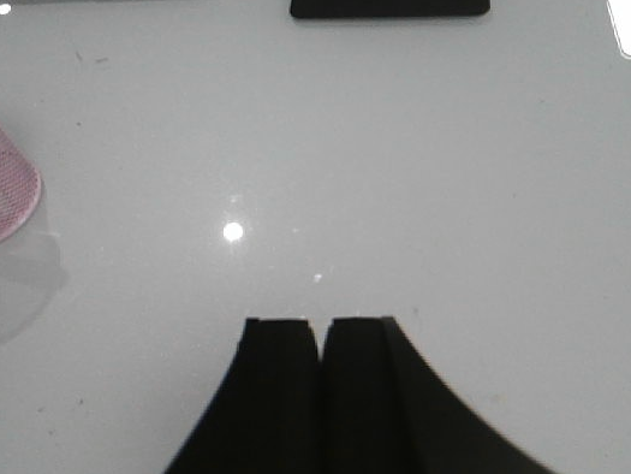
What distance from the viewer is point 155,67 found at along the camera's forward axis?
476 mm

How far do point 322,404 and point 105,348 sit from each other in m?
0.295

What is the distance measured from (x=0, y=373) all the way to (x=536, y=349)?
0.309m

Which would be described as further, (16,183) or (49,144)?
(49,144)

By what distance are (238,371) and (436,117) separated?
1.169 ft

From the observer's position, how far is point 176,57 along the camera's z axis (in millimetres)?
480

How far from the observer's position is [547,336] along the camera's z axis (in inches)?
13.25

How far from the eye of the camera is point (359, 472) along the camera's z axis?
0.080 metres

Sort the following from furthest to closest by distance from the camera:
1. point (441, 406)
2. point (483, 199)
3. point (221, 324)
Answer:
point (483, 199) → point (221, 324) → point (441, 406)

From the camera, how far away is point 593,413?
31.5 centimetres

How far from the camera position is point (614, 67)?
43.0cm

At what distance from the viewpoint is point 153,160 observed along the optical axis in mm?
427

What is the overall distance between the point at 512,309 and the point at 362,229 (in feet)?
0.334

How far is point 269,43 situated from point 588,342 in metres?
0.320

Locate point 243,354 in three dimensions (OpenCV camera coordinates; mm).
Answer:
(-12, 20, 103)

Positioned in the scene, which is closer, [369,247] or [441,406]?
[441,406]

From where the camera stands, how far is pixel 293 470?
0.076 meters

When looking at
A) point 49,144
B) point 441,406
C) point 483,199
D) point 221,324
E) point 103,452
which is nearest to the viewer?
point 441,406

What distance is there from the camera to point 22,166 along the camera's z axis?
40.5 centimetres

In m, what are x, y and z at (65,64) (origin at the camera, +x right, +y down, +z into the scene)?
(-0.208, -0.144, 0.487)

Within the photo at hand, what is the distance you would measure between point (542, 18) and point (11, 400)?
0.456 metres

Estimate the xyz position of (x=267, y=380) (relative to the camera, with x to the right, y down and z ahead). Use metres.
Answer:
(-0.008, 0.022, 0.094)

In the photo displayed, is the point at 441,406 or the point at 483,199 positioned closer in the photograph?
the point at 441,406
